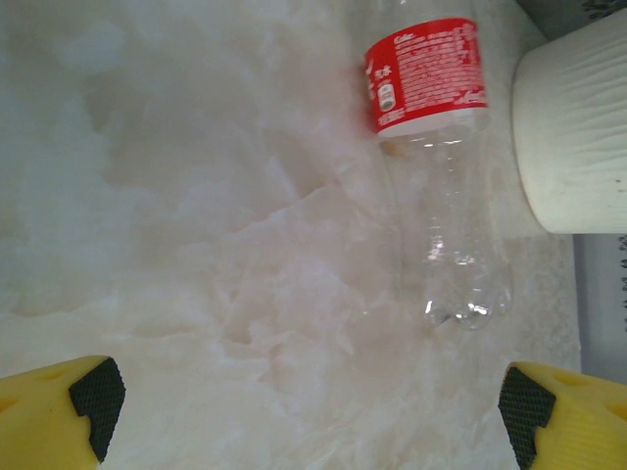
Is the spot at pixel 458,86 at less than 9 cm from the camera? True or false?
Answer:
false
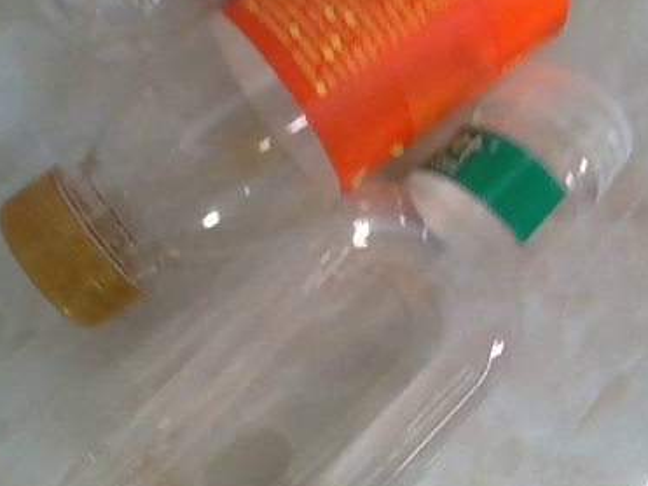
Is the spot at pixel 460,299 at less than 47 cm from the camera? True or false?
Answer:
true
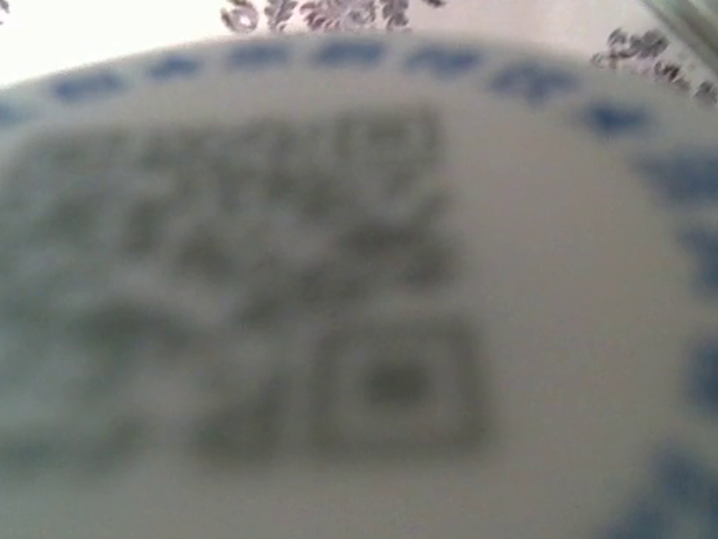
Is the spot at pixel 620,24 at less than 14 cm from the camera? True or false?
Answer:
false
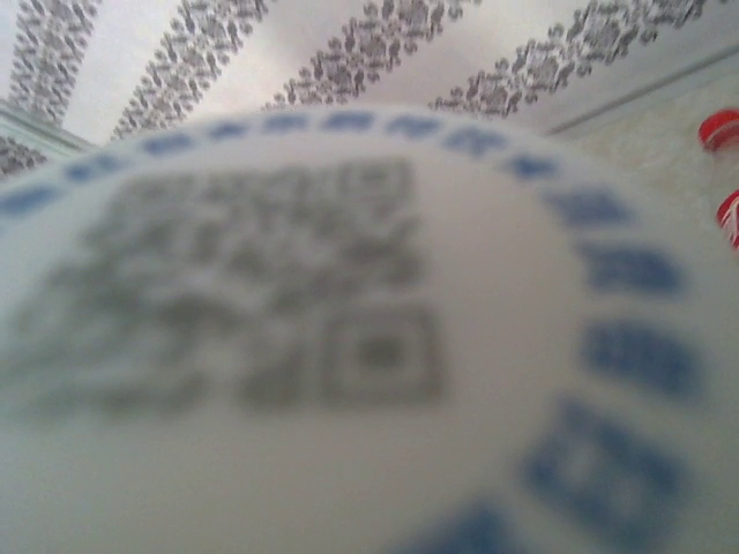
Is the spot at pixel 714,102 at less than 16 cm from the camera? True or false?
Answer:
false
